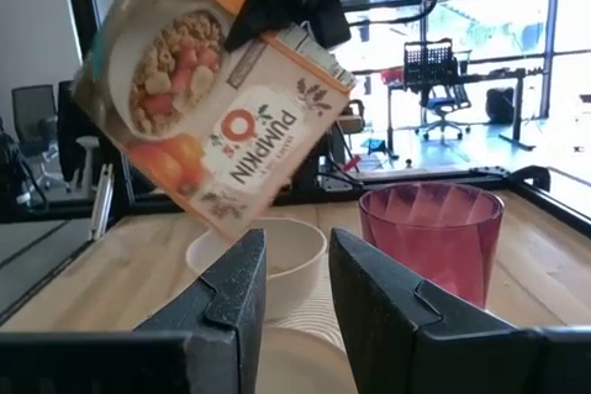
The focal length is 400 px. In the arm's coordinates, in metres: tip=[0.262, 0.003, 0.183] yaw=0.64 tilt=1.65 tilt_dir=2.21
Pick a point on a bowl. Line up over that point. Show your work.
Bowl: at (296, 241)
Where the gripper would land: below the picture
Offset right in the picture ~ 0.005 m
Offset up in the picture ~ 0.343 m
Picture right, in the arm's axes = (cos(yaw), sin(yaw)) = (cos(0.64), sin(0.64)) = (0.802, 0.597)
Picture up, in the arm's axes = (-sin(yaw), cos(yaw)) = (-0.597, 0.802)
Move = offset right * picture right + offset up * picture up = 0.005 * (0.802, 0.597) + 0.343 * (-0.597, 0.802) = (-0.201, 0.278) m
Goal = tip + move = (0.262, 0.003) + (-0.201, 0.278) = (0.061, 0.281) m
Length of the move = sqrt((-0.201)**2 + 0.278**2) = 0.343 m
Lined up before moving (within 0.02 m)? 0.343 >= 0.02, so no
